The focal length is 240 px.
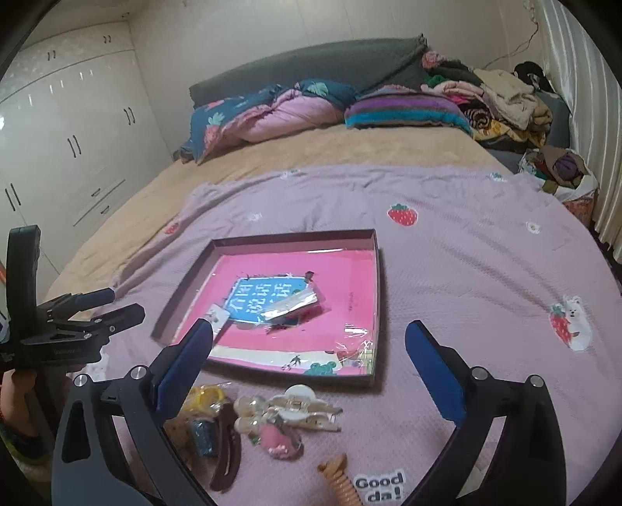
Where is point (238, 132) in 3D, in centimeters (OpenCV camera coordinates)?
(-38.2, -67.7, 113.9)

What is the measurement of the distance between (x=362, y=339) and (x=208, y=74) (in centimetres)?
261.0

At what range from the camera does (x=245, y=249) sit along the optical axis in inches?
16.78

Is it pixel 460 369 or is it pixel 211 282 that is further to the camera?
pixel 211 282

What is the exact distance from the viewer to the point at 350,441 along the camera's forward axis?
0.573ft

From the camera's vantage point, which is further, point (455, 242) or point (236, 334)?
point (455, 242)

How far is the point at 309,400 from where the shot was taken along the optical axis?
0.630ft

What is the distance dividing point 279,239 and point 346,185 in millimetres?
245

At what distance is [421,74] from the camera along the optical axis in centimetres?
129.9

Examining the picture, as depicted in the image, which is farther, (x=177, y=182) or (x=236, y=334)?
(x=177, y=182)

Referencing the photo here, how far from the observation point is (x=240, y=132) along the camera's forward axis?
3.735 ft

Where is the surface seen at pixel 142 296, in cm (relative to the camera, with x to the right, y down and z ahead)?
(-34.4, 8.4, 40.2)

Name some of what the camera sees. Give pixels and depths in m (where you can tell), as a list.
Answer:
- pink charm (278, 440): 0.168 m
- brown clip (226, 448): 0.169 m
- card (218, 313): 0.315 m
- wardrobe (58, 148)
- packet (290, 308): 0.290 m

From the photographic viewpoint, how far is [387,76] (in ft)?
4.55

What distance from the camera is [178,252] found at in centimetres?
47.3

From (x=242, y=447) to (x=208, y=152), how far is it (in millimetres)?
1395

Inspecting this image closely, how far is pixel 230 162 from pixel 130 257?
2.186 ft

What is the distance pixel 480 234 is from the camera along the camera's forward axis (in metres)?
0.33
